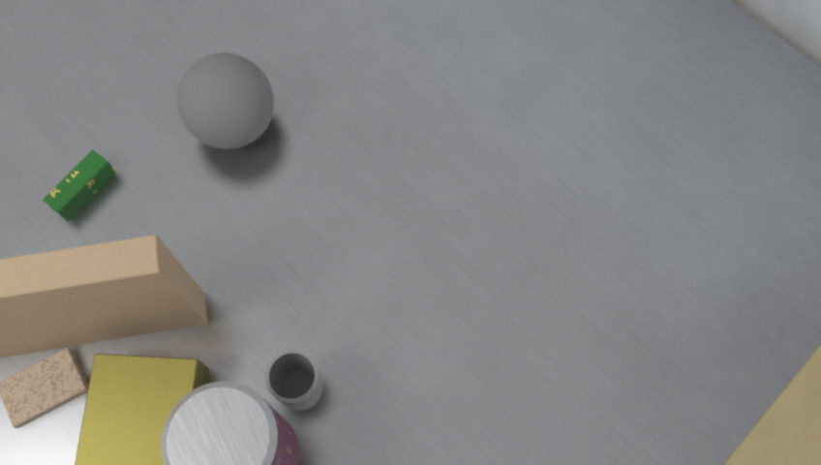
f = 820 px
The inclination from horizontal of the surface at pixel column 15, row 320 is 90 deg.
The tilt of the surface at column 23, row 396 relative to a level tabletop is 0 deg.
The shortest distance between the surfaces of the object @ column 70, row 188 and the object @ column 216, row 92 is 0.065 m.
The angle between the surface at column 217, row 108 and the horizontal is 36 deg.
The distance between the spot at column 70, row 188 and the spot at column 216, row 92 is 0.139 m.
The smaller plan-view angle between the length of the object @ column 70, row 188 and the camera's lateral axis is 53 deg.
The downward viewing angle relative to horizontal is 70 deg.
